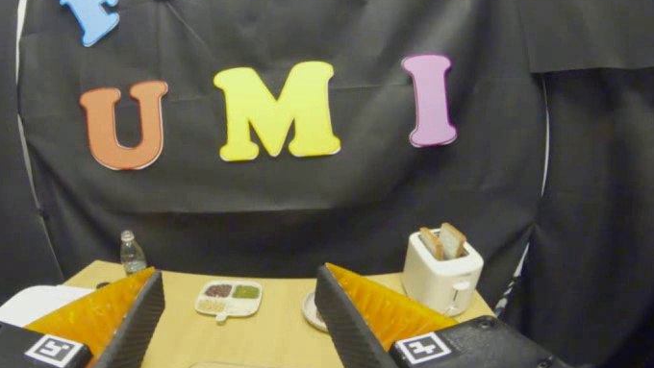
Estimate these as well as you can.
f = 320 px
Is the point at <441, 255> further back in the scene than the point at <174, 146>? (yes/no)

No

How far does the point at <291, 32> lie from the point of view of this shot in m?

0.815 m

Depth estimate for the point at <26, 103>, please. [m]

0.596 m

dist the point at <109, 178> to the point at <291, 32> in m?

0.779 m

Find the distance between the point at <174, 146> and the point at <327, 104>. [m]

0.483 m

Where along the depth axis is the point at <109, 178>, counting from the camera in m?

0.796 m

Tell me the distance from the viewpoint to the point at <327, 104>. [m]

0.880 m

